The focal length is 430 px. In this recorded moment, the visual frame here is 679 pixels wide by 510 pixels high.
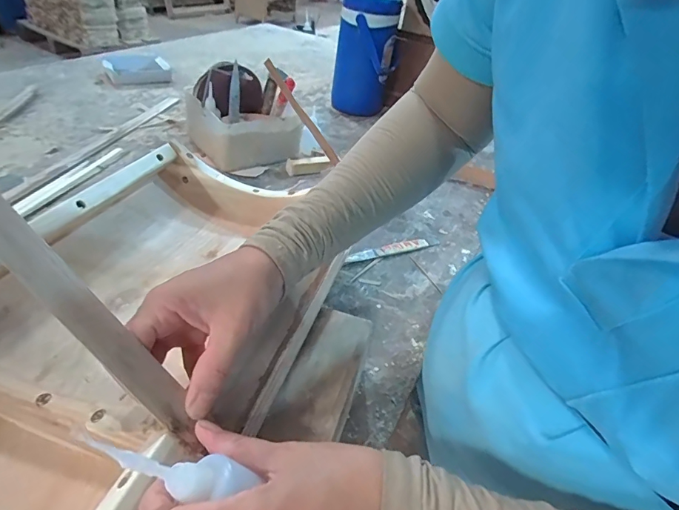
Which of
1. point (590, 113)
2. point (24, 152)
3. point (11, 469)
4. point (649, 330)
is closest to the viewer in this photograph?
point (649, 330)

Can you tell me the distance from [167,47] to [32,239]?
1.119 m

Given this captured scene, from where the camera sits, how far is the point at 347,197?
12.78 inches

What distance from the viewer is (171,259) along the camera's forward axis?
0.492 m

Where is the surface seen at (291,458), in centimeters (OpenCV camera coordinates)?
(-2.5, 10.5, 22.1)

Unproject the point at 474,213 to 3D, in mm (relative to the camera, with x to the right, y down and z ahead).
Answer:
(213, -66, 694)

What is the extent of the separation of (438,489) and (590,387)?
88mm

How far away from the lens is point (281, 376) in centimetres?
30.8

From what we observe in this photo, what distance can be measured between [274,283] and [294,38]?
56.03 inches

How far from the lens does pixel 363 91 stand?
3.028ft

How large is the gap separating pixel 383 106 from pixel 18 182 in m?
0.745

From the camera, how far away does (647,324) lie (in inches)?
6.85

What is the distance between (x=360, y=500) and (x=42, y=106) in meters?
0.926

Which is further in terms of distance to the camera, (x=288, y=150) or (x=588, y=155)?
(x=288, y=150)

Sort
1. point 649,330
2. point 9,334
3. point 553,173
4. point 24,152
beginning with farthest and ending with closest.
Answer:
point 24,152
point 9,334
point 553,173
point 649,330

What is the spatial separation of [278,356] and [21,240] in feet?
0.577

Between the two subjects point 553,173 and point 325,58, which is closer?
point 553,173

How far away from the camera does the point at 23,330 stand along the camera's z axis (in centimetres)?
36.9

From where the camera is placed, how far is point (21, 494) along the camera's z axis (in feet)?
0.917

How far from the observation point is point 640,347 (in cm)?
17.7

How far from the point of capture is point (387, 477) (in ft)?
0.695

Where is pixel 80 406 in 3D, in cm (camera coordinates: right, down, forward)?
(-18.0, 10.5, 28.9)

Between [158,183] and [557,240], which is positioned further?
[158,183]
